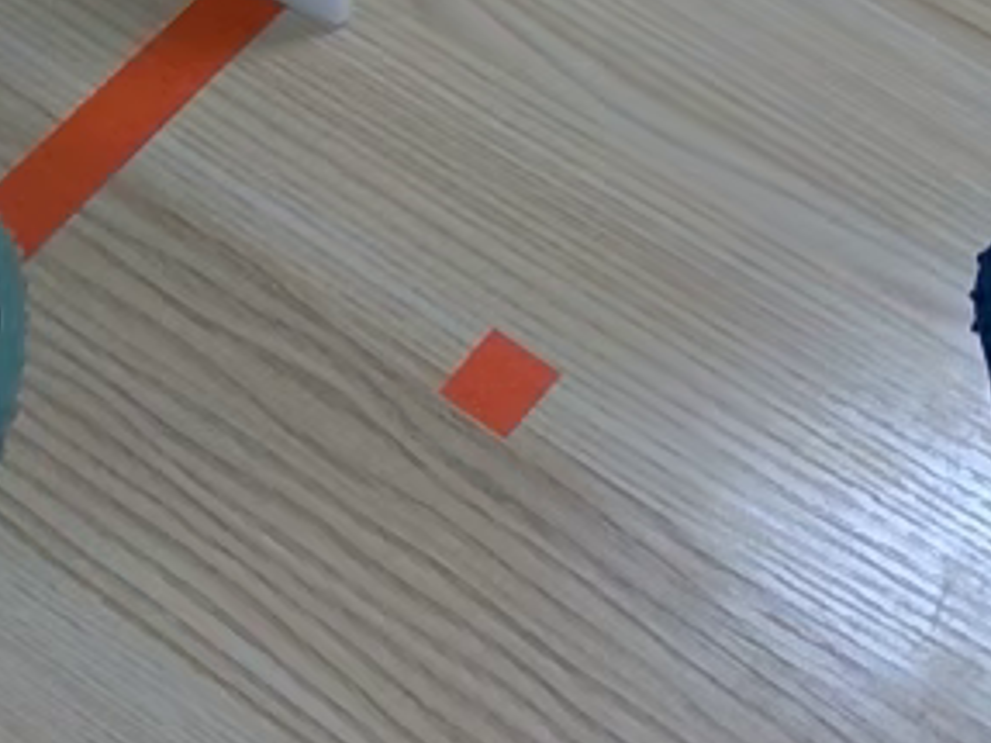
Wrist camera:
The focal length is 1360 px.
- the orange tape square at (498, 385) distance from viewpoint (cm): 31
